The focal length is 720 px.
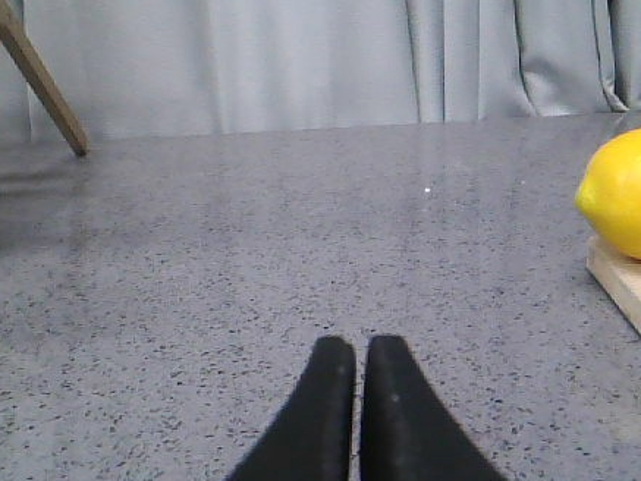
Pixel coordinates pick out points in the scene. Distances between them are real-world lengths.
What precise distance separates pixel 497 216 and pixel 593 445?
224mm

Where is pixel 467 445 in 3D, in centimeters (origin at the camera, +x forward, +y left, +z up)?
(8.5, -1.7, -2.3)

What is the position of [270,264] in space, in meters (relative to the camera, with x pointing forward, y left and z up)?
(0.416, 0.028, -0.014)

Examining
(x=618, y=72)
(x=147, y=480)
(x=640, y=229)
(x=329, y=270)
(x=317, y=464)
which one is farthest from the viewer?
(x=618, y=72)

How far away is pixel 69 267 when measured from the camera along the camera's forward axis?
17.05 inches

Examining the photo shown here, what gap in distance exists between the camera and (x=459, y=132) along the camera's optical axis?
2.147ft

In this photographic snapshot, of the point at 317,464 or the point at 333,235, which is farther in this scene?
the point at 333,235

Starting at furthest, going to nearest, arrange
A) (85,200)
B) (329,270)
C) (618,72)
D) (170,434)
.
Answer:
(618,72)
(85,200)
(329,270)
(170,434)

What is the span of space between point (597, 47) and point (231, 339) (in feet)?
1.617

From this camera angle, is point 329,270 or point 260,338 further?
point 329,270

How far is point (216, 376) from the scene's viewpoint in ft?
1.039

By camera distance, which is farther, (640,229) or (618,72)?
(618,72)

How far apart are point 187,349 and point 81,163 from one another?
0.346 metres

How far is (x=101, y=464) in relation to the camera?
271 mm

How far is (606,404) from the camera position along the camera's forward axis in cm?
27.8

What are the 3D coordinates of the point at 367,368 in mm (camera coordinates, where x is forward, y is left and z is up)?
(102, -7, -18)

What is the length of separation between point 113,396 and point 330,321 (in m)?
0.102

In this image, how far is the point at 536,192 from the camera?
49.8cm

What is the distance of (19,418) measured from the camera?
301 mm

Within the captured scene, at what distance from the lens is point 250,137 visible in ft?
2.241

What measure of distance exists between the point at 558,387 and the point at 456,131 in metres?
0.405

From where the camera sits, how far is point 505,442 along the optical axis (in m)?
0.262

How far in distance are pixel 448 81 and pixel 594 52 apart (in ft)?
0.460
